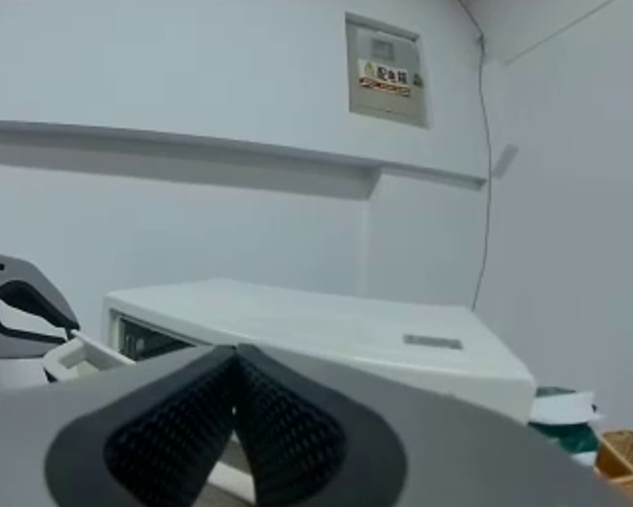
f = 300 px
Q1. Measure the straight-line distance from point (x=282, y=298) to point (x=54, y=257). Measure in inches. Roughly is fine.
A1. approx 44 inches

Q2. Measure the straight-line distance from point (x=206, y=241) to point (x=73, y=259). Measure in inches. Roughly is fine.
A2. approx 22 inches

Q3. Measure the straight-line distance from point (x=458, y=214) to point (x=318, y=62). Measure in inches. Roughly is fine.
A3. approx 40 inches

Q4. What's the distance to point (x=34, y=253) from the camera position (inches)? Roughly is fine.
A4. Somewhere near 35 inches.

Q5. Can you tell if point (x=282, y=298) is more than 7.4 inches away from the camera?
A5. Yep.

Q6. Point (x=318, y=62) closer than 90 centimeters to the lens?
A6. Nope.

